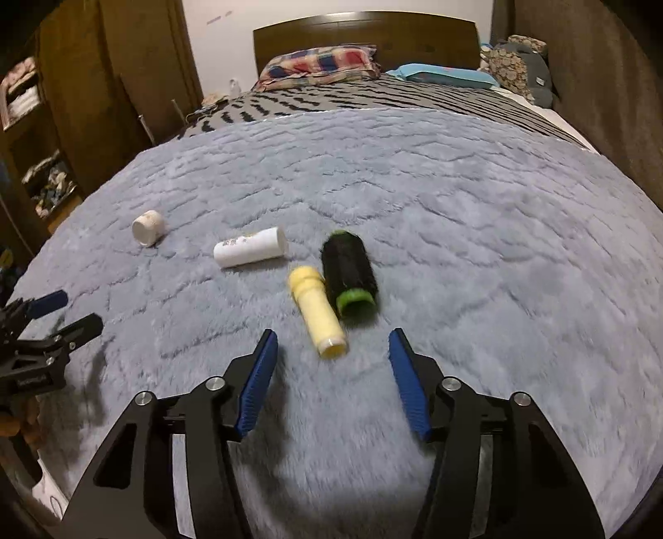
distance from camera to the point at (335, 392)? The range from the camera to the point at (335, 392) is 0.108 metres.
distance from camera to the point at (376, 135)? The range from the camera to the point at (376, 135) is 0.326 metres.
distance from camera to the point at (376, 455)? The range from the camera to the point at (376, 455) is 0.084 metres.
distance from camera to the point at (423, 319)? The range from the camera to the point at (423, 319) is 0.127 metres.
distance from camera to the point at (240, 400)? The range from the camera to the point at (240, 400) is 0.070 metres.
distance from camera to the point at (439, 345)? The range from the camera to the point at (439, 345) is 0.114 metres.
